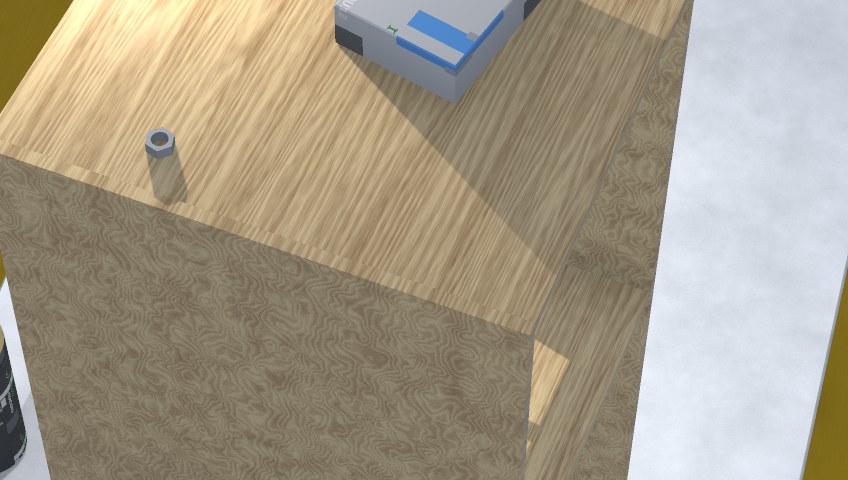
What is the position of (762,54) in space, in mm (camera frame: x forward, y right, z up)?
(1983, 260, 142)

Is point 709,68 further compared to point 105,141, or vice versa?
point 709,68

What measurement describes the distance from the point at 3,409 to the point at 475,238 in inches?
23.53

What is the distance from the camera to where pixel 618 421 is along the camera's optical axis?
1.639 m

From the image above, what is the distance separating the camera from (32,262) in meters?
1.299

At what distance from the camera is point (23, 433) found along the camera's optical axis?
1.758 metres

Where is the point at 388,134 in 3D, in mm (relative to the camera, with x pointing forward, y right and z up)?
(1238, -17, 51)

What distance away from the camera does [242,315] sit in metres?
1.258

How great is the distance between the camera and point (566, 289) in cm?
151.6

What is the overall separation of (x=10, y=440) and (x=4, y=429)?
0.017m

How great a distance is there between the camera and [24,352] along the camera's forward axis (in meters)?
1.378

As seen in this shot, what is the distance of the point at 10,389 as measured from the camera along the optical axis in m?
1.705

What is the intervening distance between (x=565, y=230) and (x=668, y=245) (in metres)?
0.681

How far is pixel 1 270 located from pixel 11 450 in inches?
47.87

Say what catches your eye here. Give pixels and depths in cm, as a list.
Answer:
- nut [160,136]: 123.3 cm

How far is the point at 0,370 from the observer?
167.6 cm

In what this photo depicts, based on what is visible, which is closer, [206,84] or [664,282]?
[206,84]

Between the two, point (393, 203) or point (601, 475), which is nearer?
point (393, 203)
